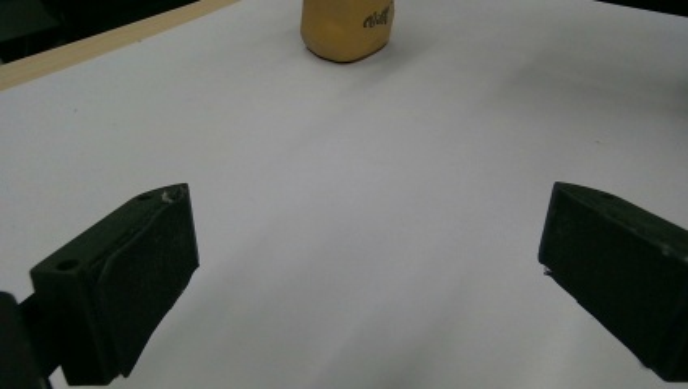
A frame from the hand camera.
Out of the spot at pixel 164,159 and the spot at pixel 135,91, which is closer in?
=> spot at pixel 164,159
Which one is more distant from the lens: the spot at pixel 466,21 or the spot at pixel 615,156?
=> spot at pixel 466,21
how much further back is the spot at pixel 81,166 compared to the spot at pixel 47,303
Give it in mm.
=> 154
